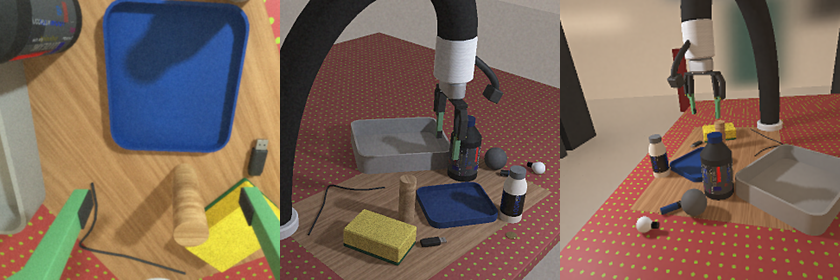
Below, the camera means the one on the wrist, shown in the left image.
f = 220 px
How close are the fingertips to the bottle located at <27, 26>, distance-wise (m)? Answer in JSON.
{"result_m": 0.118}
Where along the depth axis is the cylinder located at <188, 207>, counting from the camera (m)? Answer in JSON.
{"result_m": 0.194}
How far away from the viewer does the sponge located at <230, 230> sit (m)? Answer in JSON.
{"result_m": 0.255}
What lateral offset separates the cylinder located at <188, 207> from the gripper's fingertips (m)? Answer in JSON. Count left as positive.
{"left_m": -0.019}
